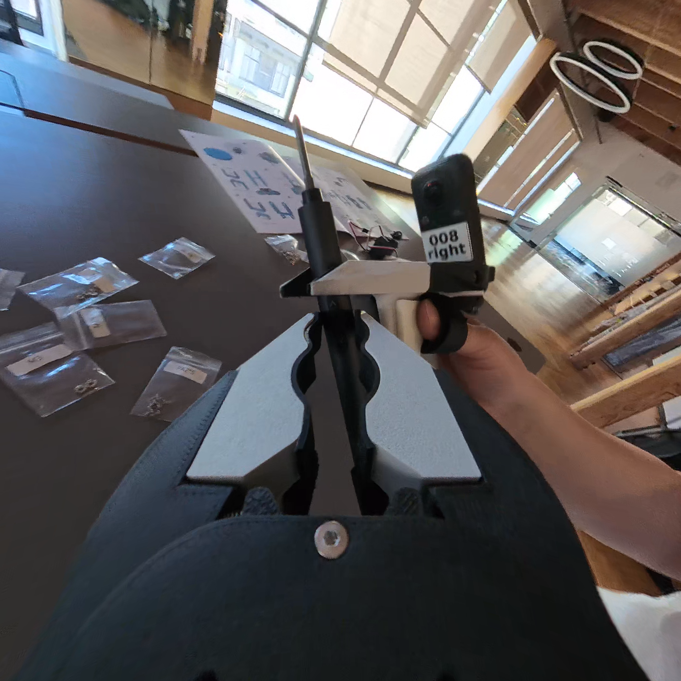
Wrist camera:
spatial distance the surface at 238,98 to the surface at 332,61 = 1.22 metres
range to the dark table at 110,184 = 0.33 metres
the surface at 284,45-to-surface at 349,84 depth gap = 0.66 metres
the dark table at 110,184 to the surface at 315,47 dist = 4.19 metres
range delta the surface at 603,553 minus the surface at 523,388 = 1.62 metres
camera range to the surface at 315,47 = 3.17 metres
